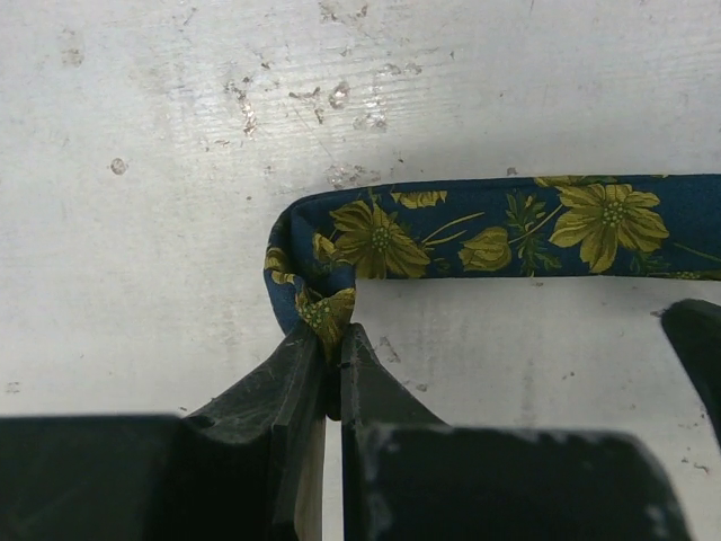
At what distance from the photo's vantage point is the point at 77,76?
0.200 metres

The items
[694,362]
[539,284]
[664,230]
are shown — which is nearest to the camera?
[694,362]

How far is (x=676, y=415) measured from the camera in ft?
0.737

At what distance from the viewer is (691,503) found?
0.235 meters

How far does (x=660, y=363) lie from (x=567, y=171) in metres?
0.098

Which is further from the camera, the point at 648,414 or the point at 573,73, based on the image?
the point at 648,414

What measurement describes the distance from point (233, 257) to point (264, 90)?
7.2 cm

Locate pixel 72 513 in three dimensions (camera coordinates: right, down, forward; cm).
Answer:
(-1.8, 1.5, 2.9)

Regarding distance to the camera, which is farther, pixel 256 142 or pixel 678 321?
pixel 256 142

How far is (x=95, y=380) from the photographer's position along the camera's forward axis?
234 mm

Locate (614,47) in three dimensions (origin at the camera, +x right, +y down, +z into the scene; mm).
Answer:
(98, -86, 189)

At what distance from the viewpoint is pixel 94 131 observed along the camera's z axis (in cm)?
20.5

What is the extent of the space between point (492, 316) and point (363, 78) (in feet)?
0.377

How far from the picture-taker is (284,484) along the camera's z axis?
6.5 centimetres

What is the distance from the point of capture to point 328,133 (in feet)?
0.660

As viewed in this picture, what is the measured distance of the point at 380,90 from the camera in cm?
19.6

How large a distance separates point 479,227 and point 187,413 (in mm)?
163

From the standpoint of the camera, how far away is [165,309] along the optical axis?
22.3 cm

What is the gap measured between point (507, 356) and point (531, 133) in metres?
0.097

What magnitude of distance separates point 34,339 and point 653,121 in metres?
0.292

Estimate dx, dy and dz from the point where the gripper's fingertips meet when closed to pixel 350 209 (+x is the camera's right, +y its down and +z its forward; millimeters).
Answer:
(4, -43, 46)

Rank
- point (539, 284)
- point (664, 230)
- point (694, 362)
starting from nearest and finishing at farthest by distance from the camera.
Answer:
point (694, 362)
point (664, 230)
point (539, 284)

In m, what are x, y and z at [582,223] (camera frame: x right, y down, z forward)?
(0.087, -0.018, 0.192)

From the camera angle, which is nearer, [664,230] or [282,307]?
[282,307]

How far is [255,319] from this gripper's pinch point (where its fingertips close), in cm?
8.4

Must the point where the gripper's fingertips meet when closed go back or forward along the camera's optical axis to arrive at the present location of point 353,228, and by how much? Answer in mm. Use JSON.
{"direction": "forward", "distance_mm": 48}

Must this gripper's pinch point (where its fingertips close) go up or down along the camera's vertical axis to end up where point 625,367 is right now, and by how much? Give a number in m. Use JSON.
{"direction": "down", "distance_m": 0.025}
